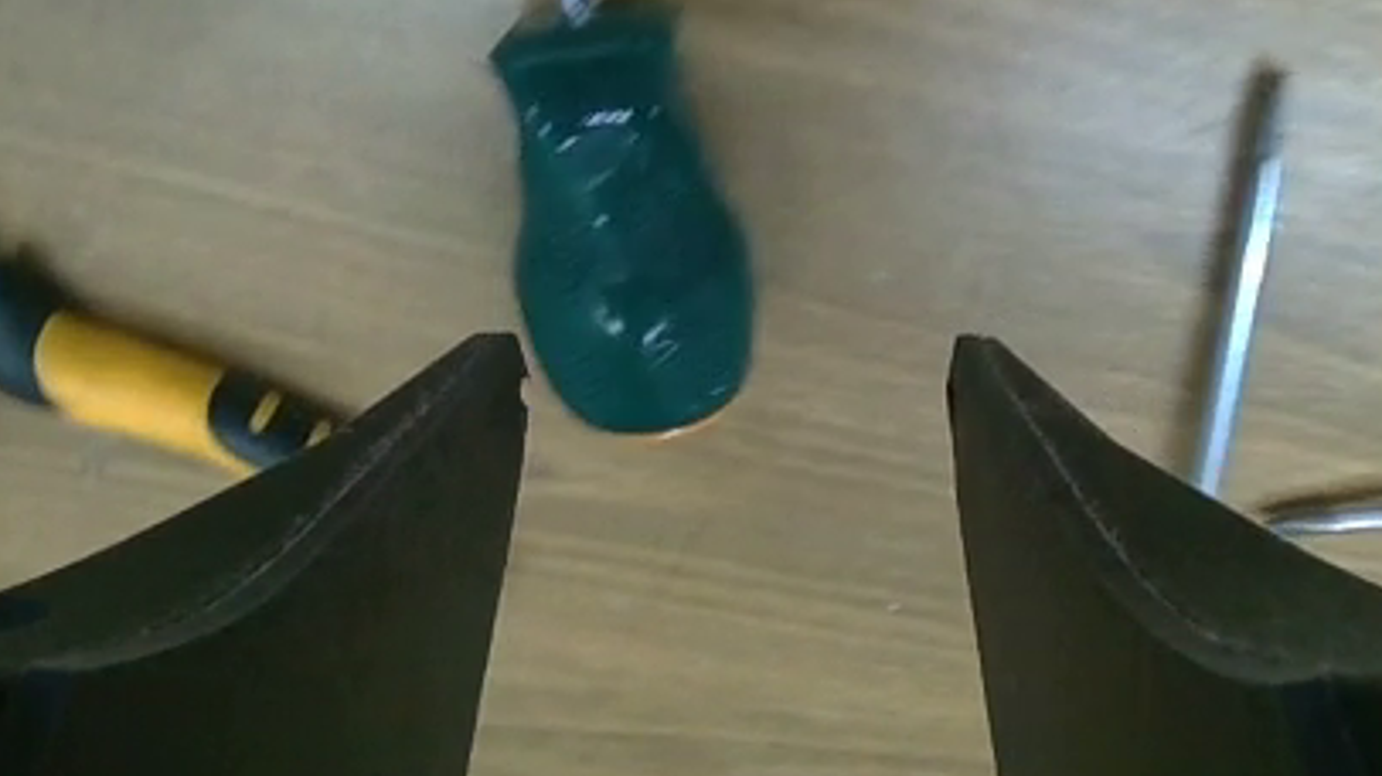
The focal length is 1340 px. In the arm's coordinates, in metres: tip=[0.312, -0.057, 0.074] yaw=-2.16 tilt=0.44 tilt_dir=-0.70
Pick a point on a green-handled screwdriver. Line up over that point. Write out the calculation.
Green-handled screwdriver: pixel (631, 253)
Where the gripper would land: (728, 244)
Offset right in the image ≈ -0.013 m
Offset up in the image ≈ 0.002 m
Image right, in the arm's axes = (cos(yaw), sin(yaw)) = (cos(-2.16), sin(-2.16)) = (-0.556, -0.831)
Image up, in the arm's axes = (-sin(yaw), cos(yaw)) = (0.831, -0.556)
Move = offset right * image right + offset up * image up = -0.013 * (-0.556, -0.831) + 0.002 * (0.831, -0.556) = (0.009, 0.010) m
Goal = tip + move = (0.312, -0.057) + (0.009, 0.010) = (0.321, -0.047) m
Distance to move = sqrt(0.009^2 + 0.010^2) = 0.013 m
Lined up to begin with (within 0.02 m)? 0.013 < 0.02, so yes
